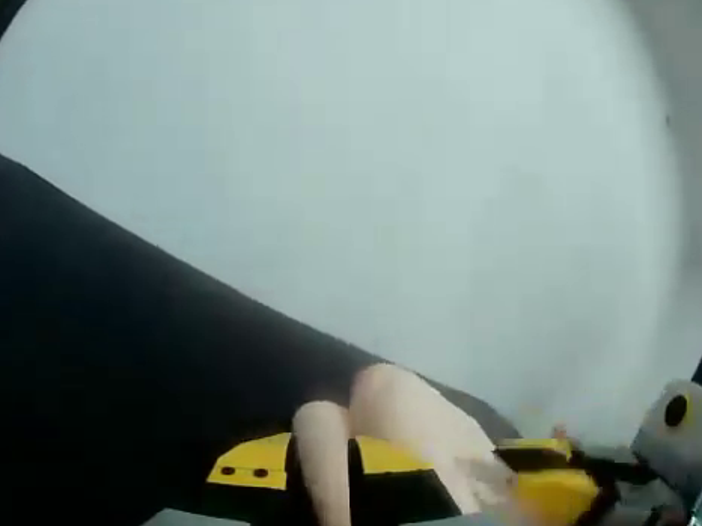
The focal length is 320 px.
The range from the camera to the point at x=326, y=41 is thirty-five centimetres.
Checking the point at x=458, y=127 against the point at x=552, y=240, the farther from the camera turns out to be the point at x=552, y=240.
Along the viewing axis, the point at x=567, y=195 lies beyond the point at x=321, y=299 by fourteen centimetres.
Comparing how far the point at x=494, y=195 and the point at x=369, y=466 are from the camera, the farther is the point at x=494, y=195.
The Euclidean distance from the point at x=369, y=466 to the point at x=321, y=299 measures thirty-eight centimetres.
